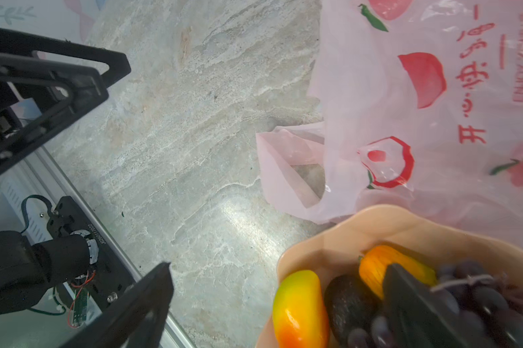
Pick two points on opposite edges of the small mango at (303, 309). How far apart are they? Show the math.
Real size ~ 4.5 cm
Edge pixels: (272, 311), (325, 308)
Apparent size = sqrt((325 - 272)**2 + (311 - 308)**2) = 53 px
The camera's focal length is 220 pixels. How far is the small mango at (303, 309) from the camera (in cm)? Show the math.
Depth = focal length * real size / apparent size = 220 * 4.5 / 53 = 18.7 cm
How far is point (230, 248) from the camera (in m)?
0.30
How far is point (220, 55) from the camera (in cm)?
32.5
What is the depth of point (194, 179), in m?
0.33
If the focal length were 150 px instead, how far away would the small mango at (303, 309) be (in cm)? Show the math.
Depth = focal length * real size / apparent size = 150 * 4.5 / 53 = 12.7 cm
